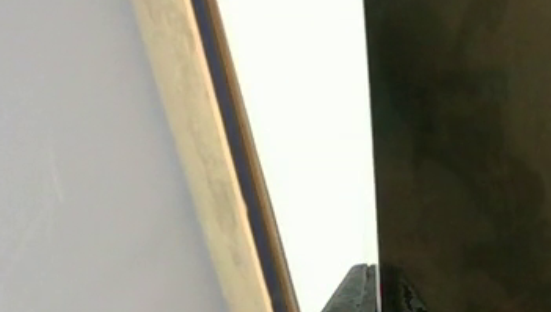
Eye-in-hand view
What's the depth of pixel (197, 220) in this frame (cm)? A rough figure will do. 72 cm.
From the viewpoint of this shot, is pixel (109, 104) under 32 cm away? No.
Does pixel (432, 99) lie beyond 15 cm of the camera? Yes.
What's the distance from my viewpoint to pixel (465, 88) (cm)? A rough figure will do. 18 cm.
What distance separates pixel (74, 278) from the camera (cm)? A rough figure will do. 68 cm.
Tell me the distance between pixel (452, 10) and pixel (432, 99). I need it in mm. 30 mm.
